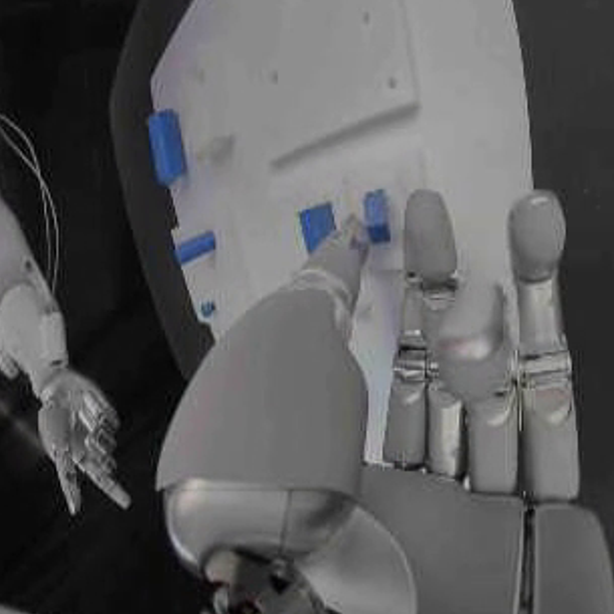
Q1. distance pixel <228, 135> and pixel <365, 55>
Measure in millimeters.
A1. 133

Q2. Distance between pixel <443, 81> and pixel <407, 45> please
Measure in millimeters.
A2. 22

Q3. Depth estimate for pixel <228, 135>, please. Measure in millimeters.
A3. 209

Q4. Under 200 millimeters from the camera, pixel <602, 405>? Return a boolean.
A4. True

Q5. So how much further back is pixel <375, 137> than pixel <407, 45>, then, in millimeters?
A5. 35

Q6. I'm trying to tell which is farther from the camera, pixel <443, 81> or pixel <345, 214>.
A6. pixel <345, 214>

